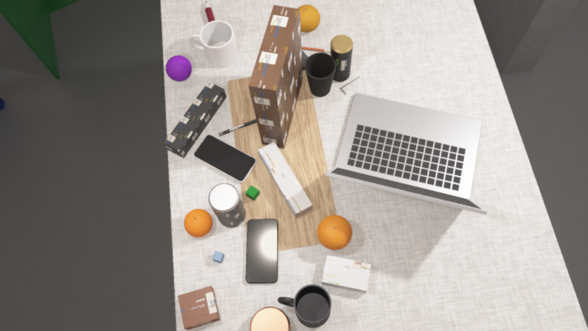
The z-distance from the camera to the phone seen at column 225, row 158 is 1.27 m.
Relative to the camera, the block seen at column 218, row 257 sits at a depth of 1.16 m.
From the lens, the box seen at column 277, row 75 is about 1.04 m away.
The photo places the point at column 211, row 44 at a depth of 1.40 m.
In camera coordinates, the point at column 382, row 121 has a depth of 1.29 m.
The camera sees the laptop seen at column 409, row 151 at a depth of 1.25 m.
